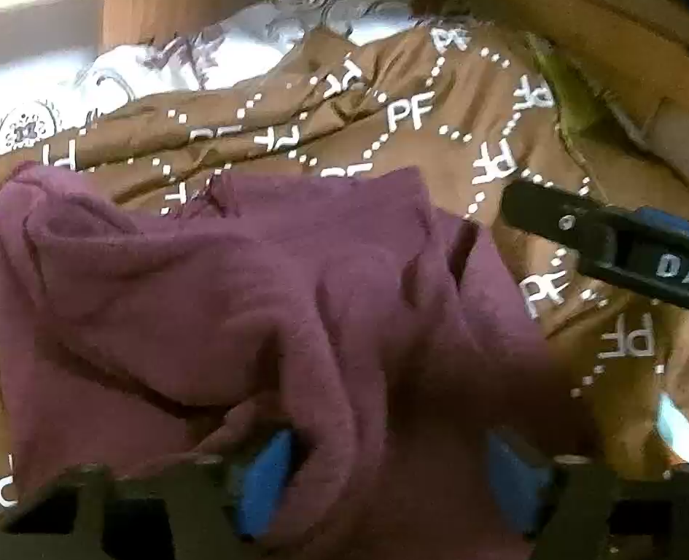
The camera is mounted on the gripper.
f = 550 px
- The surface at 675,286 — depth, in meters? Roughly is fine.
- Relative to the camera, the surface at 675,286 sits at a depth of 0.13 meters.
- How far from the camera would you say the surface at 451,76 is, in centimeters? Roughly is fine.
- The surface at 451,76 has a depth from the camera of 35 centimeters.
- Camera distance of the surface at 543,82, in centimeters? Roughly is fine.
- The surface at 543,82 appears at a camera distance of 37 centimeters.
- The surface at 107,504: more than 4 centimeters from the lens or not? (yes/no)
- yes
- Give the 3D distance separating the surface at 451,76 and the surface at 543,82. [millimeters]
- Measured in 3D, the distance from the surface at 451,76 to the surface at 543,82 is 77 millimeters.
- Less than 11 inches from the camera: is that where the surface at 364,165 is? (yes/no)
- no
